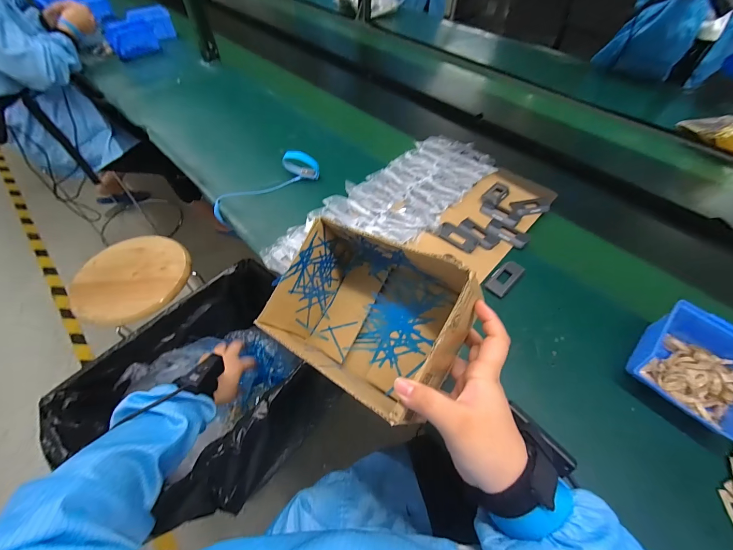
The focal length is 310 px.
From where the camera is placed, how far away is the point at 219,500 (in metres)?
0.485

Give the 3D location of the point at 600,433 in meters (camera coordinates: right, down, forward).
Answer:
(0.298, 0.202, 0.395)

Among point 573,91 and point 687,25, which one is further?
point 573,91

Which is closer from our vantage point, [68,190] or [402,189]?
[402,189]

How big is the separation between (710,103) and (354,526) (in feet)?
4.787

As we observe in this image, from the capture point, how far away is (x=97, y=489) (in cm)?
29.5

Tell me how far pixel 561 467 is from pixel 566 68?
1.563 meters

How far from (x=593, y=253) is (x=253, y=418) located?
26.28 inches

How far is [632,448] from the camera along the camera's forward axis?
381 millimetres

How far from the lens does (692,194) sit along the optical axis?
721 millimetres

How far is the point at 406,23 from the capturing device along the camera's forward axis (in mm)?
1521

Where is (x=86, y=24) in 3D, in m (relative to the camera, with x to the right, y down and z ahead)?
(-0.816, -0.732, 0.904)

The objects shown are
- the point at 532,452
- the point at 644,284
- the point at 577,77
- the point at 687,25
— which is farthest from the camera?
the point at 577,77

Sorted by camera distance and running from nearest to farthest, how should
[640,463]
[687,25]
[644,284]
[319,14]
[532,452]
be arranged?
1. [532,452]
2. [640,463]
3. [644,284]
4. [687,25]
5. [319,14]

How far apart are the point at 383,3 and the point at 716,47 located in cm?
115.7

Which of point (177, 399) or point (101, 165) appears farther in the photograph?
point (101, 165)

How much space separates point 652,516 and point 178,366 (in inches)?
30.20

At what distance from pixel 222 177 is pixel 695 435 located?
874 millimetres

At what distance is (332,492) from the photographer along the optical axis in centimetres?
44.6

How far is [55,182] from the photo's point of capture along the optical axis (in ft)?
3.642

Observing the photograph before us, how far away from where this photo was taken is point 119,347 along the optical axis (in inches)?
23.42

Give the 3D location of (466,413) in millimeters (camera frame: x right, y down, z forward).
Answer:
(77, 107, 239)

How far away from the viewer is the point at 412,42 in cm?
125.7
